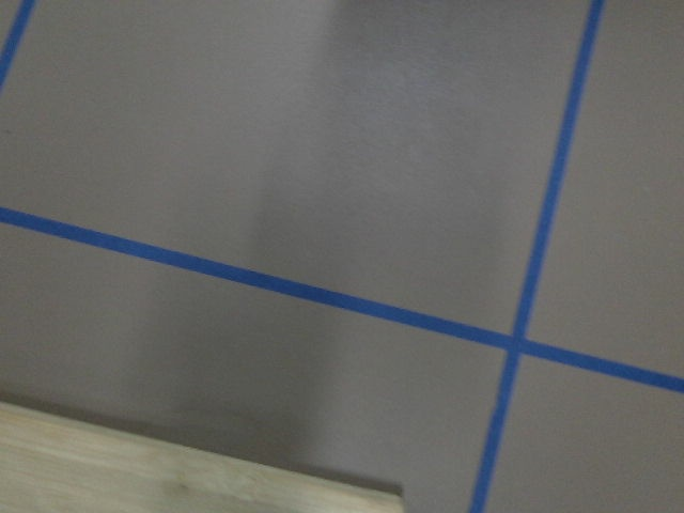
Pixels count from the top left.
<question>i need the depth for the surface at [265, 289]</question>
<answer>34.0 centimetres</answer>
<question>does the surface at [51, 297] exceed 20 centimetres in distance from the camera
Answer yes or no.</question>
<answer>yes</answer>
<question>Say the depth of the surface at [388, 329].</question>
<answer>33.9 centimetres</answer>
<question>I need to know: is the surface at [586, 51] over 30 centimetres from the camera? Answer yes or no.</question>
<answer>yes</answer>
